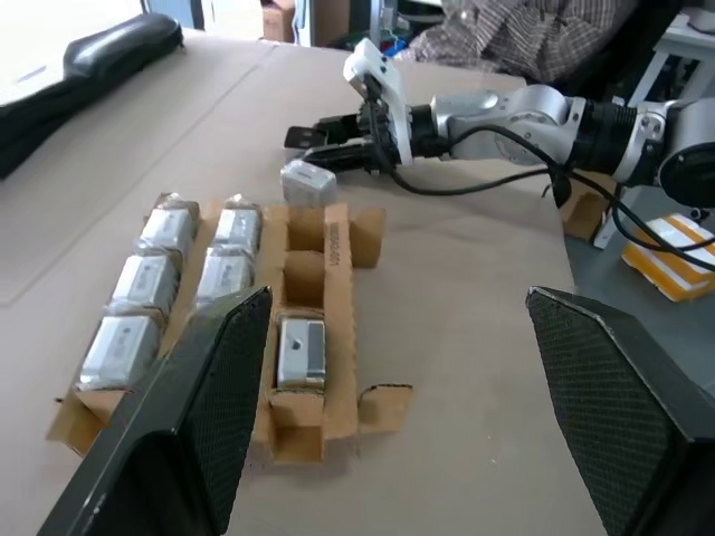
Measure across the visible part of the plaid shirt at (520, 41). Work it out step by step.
Physical size ≈ 38.2 cm
Endpoints: (413, 41), (607, 41)
Size in the image = 607 − 413 = 194 px
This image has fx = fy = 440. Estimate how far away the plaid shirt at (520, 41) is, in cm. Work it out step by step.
Distance = focal length × physical size ÷ size in the image = 440 × 38.2 ÷ 194 = 86.6 cm
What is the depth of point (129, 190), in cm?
38.5
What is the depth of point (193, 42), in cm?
65.1
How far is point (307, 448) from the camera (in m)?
0.223
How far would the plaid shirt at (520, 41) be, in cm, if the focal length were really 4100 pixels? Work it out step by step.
Distance = focal length × physical size ÷ size in the image = 4100 × 38.2 ÷ 194 = 807.3 cm
